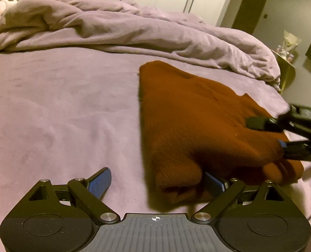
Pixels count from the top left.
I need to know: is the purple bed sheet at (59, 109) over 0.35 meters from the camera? No.
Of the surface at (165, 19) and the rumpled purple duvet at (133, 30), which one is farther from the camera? Looks like the surface at (165, 19).
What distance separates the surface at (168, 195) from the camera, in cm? Roughly 12.9 centimeters from the viewpoint.
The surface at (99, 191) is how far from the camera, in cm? 11.5 centimeters or so.
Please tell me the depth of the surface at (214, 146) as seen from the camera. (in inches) 4.8 inches, roughly.
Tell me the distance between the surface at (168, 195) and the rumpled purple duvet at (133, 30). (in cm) I'd say 46.0 centimeters.
